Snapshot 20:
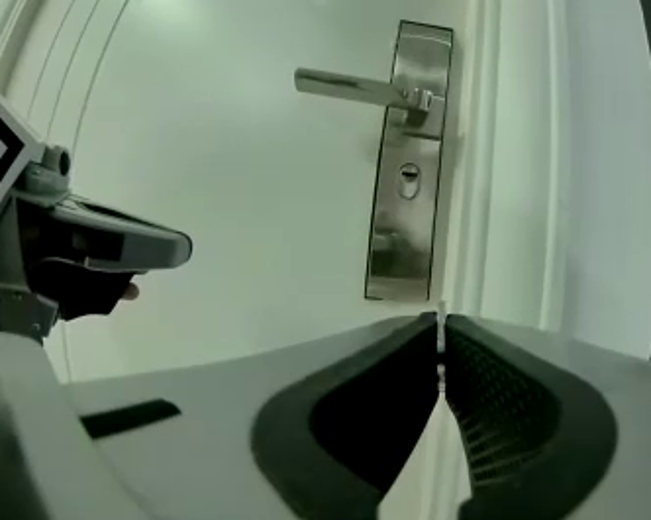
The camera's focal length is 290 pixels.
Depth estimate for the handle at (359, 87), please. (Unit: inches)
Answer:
9.5 in
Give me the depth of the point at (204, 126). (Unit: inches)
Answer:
13.7 in
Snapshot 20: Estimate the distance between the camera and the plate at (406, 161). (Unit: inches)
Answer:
11.6 in
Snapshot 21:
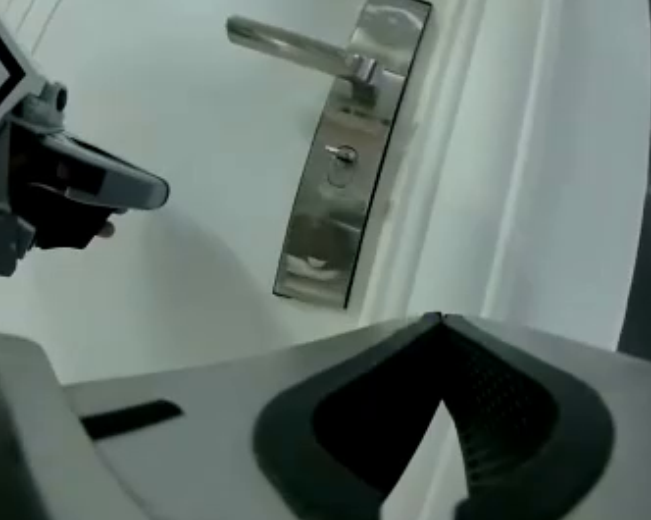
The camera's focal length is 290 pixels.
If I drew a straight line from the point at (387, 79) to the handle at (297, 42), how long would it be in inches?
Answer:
3.9 in
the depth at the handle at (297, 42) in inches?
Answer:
7.7 in
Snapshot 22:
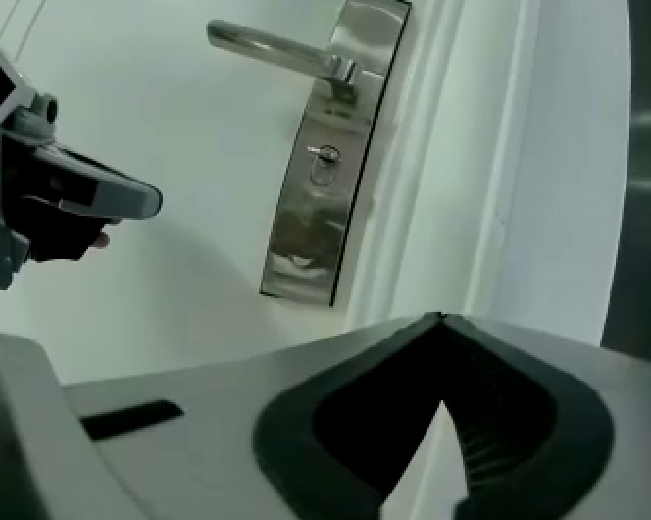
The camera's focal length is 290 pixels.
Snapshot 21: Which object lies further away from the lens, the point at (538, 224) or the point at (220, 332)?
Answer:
The point at (220, 332)
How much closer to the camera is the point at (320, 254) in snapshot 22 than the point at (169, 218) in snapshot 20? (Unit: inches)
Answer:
2.9 in
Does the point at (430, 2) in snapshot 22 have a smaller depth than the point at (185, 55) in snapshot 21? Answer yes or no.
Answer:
Yes
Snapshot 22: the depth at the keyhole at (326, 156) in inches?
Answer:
10.7 in
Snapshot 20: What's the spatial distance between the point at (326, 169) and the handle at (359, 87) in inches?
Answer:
4.1 in
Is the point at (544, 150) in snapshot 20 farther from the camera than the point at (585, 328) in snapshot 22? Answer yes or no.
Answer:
No
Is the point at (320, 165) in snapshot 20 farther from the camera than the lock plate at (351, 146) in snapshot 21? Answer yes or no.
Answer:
Yes
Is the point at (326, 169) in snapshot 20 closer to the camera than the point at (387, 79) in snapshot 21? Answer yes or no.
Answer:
No
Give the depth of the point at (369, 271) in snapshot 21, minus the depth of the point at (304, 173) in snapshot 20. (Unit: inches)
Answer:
-2.1 in
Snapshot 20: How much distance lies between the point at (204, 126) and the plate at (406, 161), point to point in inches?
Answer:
9.7 in
